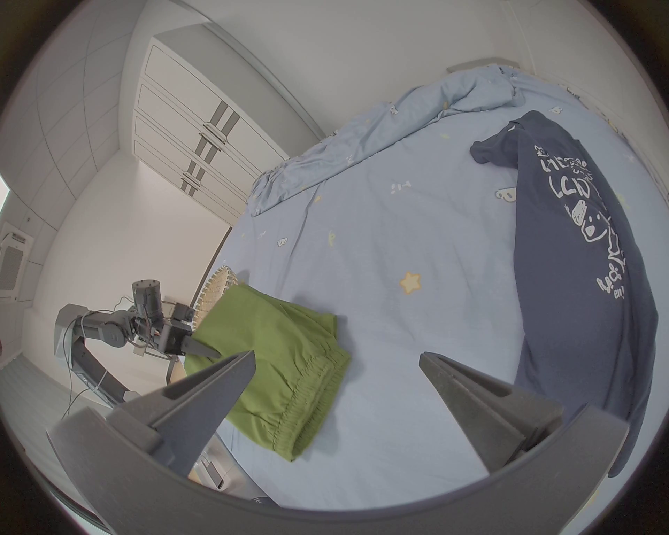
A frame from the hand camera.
Estimate the real-world distance between pixel (289,126) and pixel (488,317).
[1] 3.297 metres
[2] 0.834 metres
[3] 1.658 metres
Answer: 3
Now find how far pixel (266,290) is from pixel (319,179).
[1] 0.131 metres
[2] 0.247 metres
[3] 0.070 metres
[4] 0.467 metres
Answer: 4
Please compare pixel (266,290) and pixel (488,317) and say which is nearer to the camera.
[1] pixel (488,317)
[2] pixel (266,290)
Answer: 1
Which is the more faraway one, pixel (319,179) or pixel (289,126)?
[1] pixel (289,126)
[2] pixel (319,179)
Answer: 1
From the camera's viewpoint, is pixel (353,392) closer in than pixel (340,345)?
[1] No
[2] Yes
Answer: 2
Along the viewing direction, how far away is pixel (293,147)?
[1] 0.520 metres
[2] 1.217 metres
[3] 0.796 metres
[4] 1.863 metres
Answer: 2
I'd like to know the distance between pixel (353,392) and pixel (293,147).
[1] 0.609 metres
[2] 0.962 metres
[3] 1.519 metres
[4] 0.386 metres
Answer: 3
